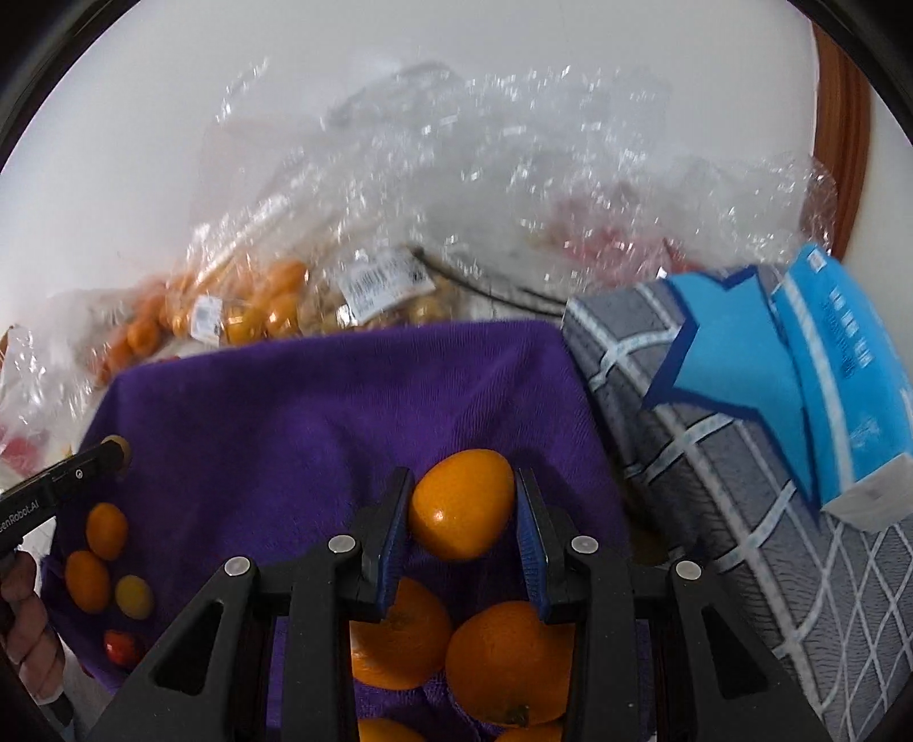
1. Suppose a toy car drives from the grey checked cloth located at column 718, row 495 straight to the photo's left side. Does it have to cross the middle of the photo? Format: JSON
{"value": "yes"}
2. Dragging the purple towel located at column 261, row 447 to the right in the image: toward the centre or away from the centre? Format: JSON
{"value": "toward the centre"}
